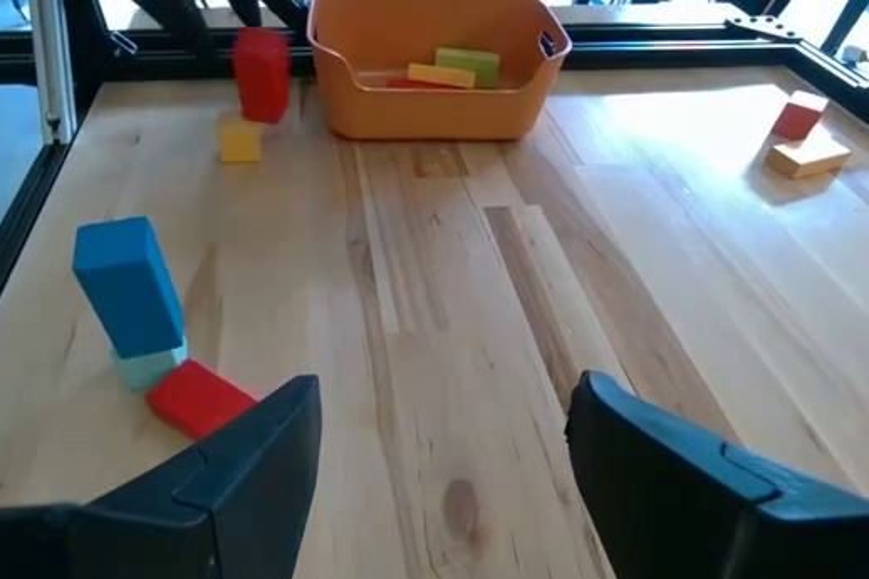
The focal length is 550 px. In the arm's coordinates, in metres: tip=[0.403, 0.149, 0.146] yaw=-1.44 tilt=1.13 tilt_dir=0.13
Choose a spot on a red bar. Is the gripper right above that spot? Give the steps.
Red bar: at (200, 400)
Going straight down, the gripper lands: below the picture
Offset right in the picture: about -0.105 m
Offset up in the picture: about 0.088 m
Picture right, in the arm's axes = (cos(yaw), sin(yaw)) = (cos(-1.44), sin(-1.44)) = (0.130, -0.991)
Picture up, in the arm's axes = (-sin(yaw), cos(yaw)) = (0.991, 0.130)
Move = offset right * picture right + offset up * picture up = -0.105 * (0.130, -0.991) + 0.088 * (0.991, 0.130) = (0.074, 0.115) m
Target = tip + move = (0.403, 0.149) + (0.074, 0.115) = (0.477, 0.264) m
Distance to move = sqrt(0.074^2 + 0.115^2) = 0.137 m
Lined up (within 0.02 m)? 0.137 >= 0.02, so no
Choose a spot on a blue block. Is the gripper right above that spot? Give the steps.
Blue block: at (124, 276)
Going straight down, the gripper lands: below the picture
Offset right in the picture: about -0.124 m
Offset up in the picture: about 0.104 m
Picture right, in the arm's axes = (cos(yaw), sin(yaw)) = (cos(-1.44), sin(-1.44)) = (0.130, -0.991)
Picture up, in the arm's axes = (-sin(yaw), cos(yaw)) = (0.991, 0.130)
Move = offset right * picture right + offset up * picture up = -0.124 * (0.130, -0.991) + 0.104 * (0.991, 0.130) = (0.087, 0.136) m
Target = tip + move = (0.403, 0.149) + (0.087, 0.136) = (0.490, 0.285) m
Distance to move = sqrt(0.087^2 + 0.136^2) = 0.161 m
Lined up (within 0.02 m)? 0.161 >= 0.02, so no
